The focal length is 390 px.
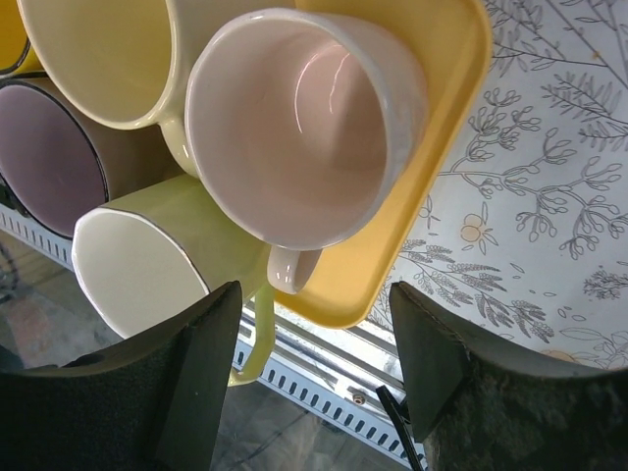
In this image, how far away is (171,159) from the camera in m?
0.227

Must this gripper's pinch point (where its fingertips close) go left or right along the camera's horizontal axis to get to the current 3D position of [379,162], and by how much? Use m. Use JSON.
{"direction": "right", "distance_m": 0.034}

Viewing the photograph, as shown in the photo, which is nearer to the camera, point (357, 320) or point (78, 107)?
point (78, 107)

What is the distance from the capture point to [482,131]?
7.72 inches

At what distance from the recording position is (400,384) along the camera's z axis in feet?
0.971

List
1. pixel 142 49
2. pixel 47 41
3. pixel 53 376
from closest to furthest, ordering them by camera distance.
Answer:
pixel 53 376, pixel 47 41, pixel 142 49

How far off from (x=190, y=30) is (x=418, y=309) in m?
0.124

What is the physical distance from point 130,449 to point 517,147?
0.663 ft

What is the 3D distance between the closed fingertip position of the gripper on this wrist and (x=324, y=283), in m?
0.128

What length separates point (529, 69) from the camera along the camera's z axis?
0.177 metres

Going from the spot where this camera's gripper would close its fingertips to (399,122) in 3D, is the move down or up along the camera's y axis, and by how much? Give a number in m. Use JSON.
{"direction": "up", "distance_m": 0.058}

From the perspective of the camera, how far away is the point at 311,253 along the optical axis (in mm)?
193

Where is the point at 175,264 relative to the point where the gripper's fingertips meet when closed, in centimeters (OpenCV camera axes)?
(-6.4, -0.7, 2.6)

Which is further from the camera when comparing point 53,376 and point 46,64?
point 46,64

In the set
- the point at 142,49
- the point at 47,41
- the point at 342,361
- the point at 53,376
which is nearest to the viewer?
the point at 53,376

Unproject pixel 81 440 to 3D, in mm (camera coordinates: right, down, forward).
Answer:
(-34, 29, 55)

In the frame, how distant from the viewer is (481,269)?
0.229 meters

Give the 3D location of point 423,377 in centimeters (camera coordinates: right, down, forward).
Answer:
(2.8, 3.7, 10.3)

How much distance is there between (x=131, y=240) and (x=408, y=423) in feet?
0.804

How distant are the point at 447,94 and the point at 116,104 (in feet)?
0.513

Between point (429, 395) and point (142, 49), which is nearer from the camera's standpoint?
point (429, 395)

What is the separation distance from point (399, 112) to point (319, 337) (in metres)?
0.216

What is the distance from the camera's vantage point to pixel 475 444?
0.070m

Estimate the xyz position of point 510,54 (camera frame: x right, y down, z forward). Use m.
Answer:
(0.090, -0.086, 0.177)

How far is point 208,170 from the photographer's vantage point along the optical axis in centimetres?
16.4

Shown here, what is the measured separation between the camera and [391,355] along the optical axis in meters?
0.286

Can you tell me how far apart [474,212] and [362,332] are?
0.403ft
